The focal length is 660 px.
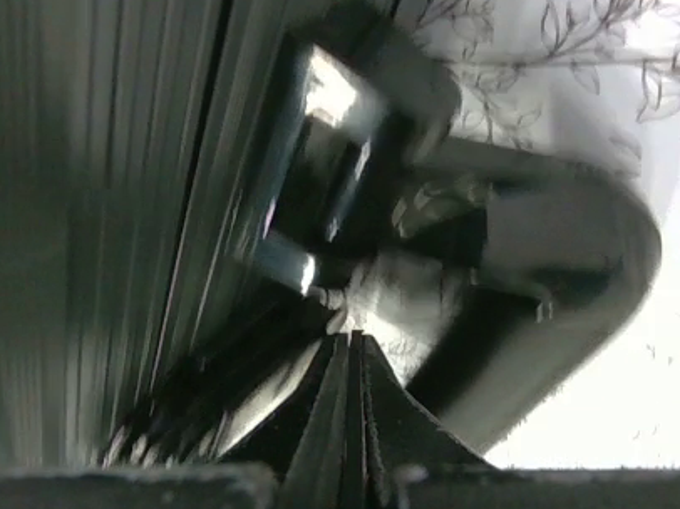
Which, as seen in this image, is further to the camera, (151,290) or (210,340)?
(210,340)

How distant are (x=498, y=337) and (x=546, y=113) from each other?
0.129ft

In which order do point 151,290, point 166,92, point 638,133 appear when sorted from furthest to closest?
point 638,133 → point 151,290 → point 166,92

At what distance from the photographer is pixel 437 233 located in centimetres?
9.2

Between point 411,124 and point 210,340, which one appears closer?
point 411,124

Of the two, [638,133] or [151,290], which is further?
[638,133]

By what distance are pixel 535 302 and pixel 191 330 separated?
0.179 ft

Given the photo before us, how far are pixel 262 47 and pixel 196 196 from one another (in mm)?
19

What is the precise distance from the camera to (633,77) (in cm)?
10.2

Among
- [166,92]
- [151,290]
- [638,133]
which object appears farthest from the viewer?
[638,133]

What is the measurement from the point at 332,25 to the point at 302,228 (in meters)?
0.027

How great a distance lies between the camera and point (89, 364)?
8.3cm

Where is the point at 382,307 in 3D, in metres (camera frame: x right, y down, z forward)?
(0.010, 0.012, 0.151)

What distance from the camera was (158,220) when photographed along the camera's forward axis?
7.4 centimetres

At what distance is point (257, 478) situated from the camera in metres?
0.032

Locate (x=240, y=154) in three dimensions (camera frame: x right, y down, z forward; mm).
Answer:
(-12, -12, 80)

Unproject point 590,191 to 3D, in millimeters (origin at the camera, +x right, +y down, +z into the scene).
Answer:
(36, -9, 93)

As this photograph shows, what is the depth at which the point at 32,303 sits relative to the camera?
64 millimetres

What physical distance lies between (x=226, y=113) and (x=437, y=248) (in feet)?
0.119

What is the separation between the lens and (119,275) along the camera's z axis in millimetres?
75

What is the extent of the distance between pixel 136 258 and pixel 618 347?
0.095m

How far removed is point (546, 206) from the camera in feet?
0.303

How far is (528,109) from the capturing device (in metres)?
0.113
